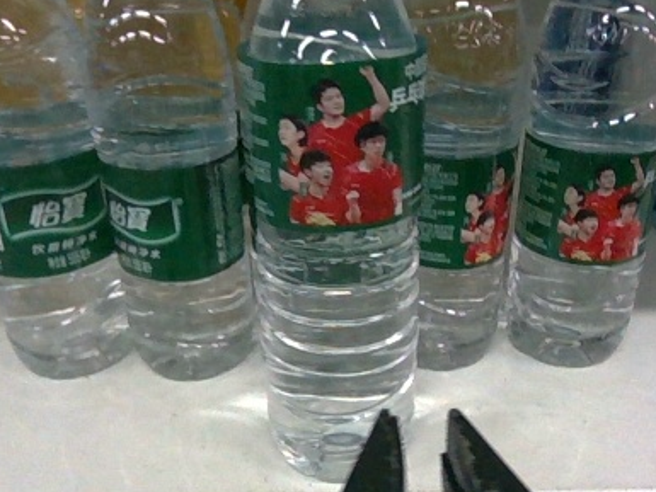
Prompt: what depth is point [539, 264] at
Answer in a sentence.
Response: From where the picture was taken, point [539, 264] is about 0.323 m away.

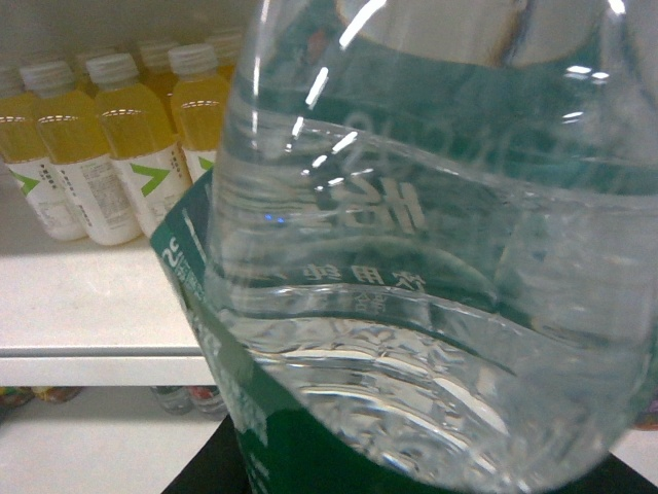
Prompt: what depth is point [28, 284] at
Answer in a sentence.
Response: From where the picture was taken, point [28, 284] is about 0.413 m away.

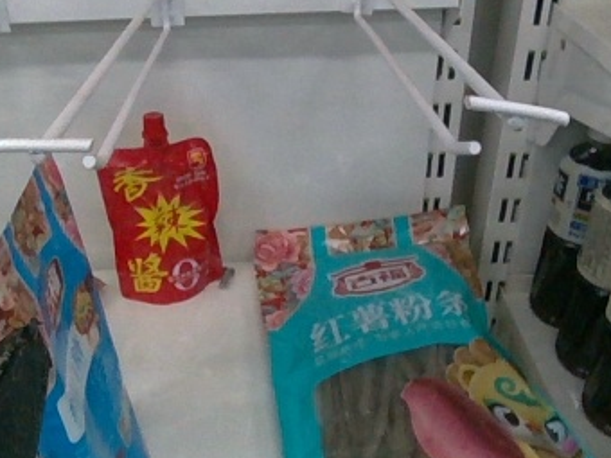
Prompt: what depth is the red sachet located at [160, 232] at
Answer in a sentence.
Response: From where the picture was taken, the red sachet located at [160, 232] is about 0.610 m away.

